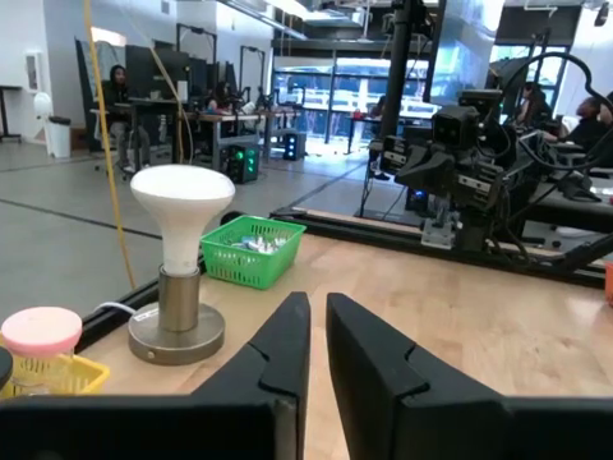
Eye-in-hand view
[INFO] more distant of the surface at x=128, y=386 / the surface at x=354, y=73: The surface at x=354, y=73
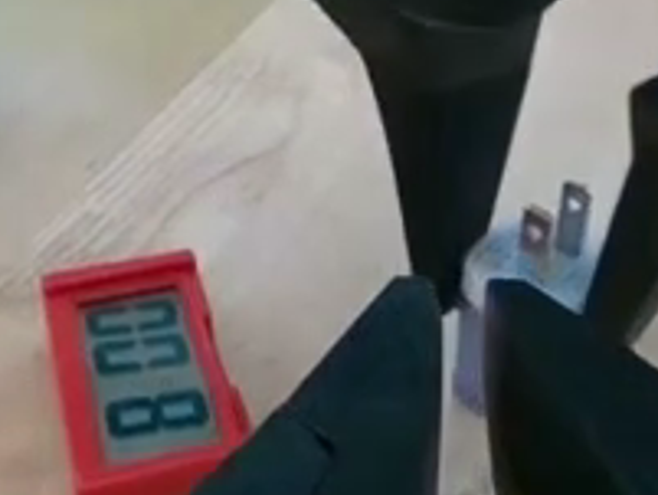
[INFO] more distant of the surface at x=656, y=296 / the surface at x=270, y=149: The surface at x=270, y=149
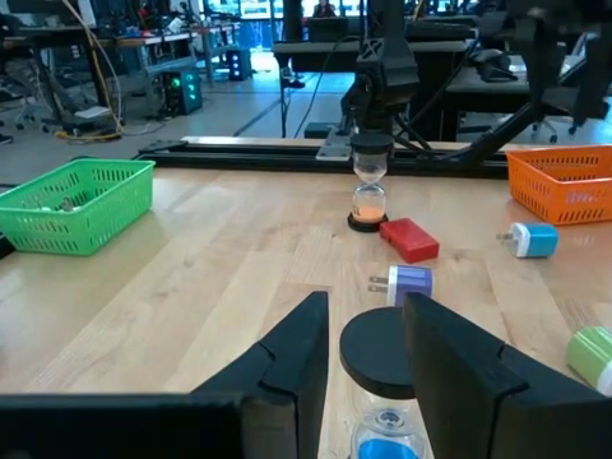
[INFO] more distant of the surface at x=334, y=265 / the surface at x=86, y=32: The surface at x=86, y=32
